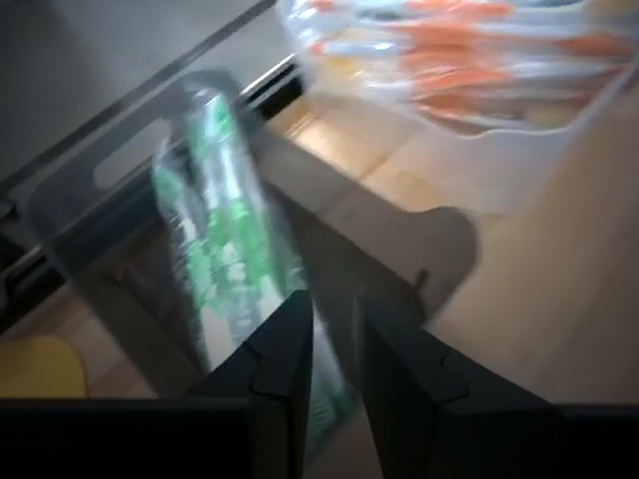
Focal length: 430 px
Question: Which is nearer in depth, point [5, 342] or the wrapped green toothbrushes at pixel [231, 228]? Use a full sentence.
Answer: Of the two, point [5, 342] and the wrapped green toothbrushes at pixel [231, 228], the one nearest the camera is the wrapped green toothbrushes at pixel [231, 228].

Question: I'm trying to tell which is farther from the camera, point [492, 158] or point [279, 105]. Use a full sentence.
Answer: Seen from the camera, of point [492, 158] and point [279, 105] the further one is point [279, 105].

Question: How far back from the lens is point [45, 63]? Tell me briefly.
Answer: From the lens, point [45, 63] is about 176.1 cm away.

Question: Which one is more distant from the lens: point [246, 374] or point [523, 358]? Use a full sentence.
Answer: In terms of distance to the camera, between point [246, 374] and point [523, 358] the larger belongs to point [523, 358].

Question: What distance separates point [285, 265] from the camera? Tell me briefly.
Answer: The range from the camera to point [285, 265] is 22.0 cm.

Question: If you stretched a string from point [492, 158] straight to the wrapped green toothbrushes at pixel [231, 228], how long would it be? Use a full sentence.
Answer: Measured point to point, point [492, 158] and the wrapped green toothbrushes at pixel [231, 228] are 14.0 cm apart.

